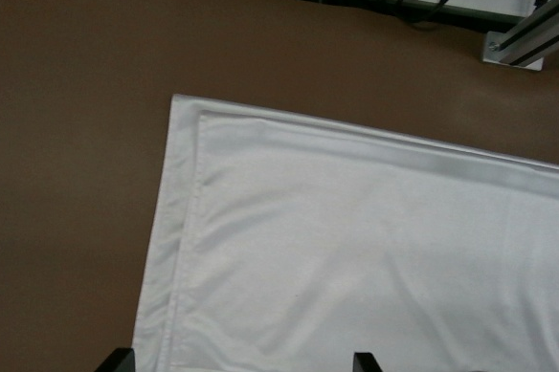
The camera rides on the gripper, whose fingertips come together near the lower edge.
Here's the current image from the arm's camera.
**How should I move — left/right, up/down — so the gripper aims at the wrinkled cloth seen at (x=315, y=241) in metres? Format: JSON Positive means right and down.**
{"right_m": 0.075, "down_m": -0.014}

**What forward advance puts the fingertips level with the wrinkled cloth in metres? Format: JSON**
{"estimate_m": 0.351}

